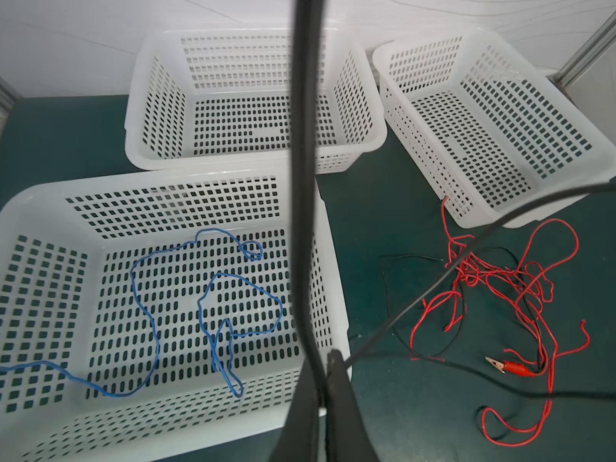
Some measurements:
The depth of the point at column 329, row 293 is 0.27 meters.
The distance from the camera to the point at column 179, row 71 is 0.46 meters.
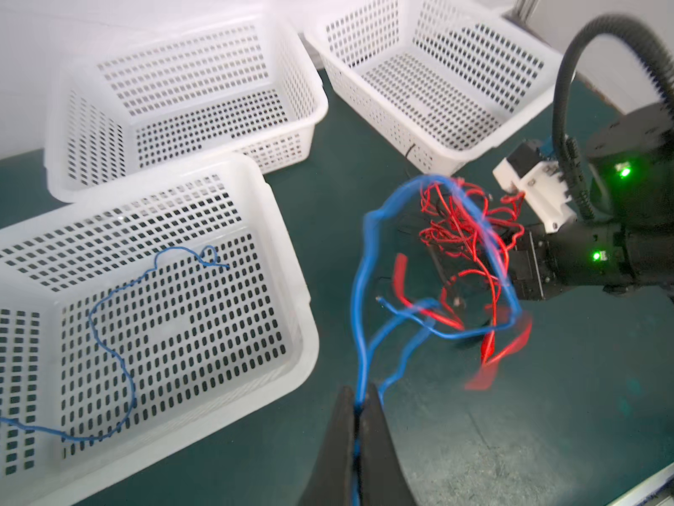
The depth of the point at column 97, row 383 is 0.35 meters.
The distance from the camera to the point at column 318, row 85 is 0.39 meters.
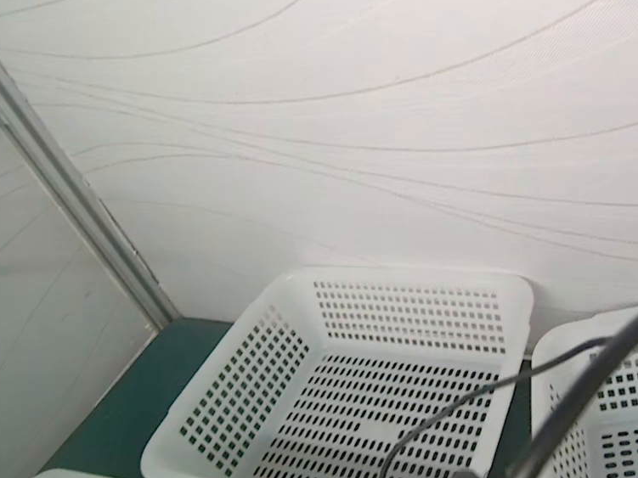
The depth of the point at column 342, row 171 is 0.62 meters.
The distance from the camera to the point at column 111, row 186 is 0.88 meters.
